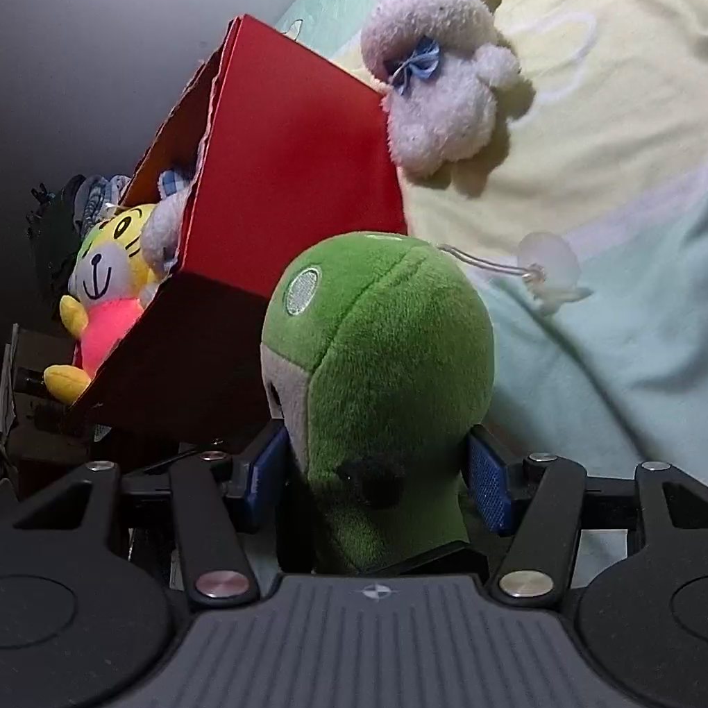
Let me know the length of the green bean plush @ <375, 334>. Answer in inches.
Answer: About 3.4 in
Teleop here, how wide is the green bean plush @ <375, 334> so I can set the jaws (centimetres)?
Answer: About 5.7 cm
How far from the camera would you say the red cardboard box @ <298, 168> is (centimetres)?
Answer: About 25.7 cm
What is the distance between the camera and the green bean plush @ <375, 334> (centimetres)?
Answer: About 12.2 cm
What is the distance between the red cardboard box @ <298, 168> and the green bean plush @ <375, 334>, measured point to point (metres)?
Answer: About 0.161 m
